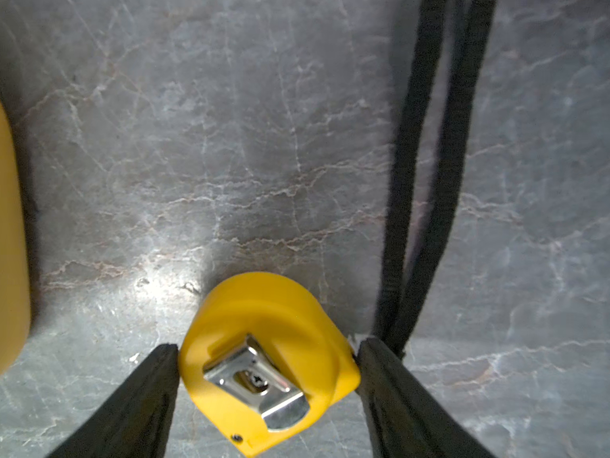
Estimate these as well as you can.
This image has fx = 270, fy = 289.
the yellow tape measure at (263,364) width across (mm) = 52
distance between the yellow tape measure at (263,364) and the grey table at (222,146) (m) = 0.07
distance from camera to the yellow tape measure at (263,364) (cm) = 8
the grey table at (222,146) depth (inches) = 4
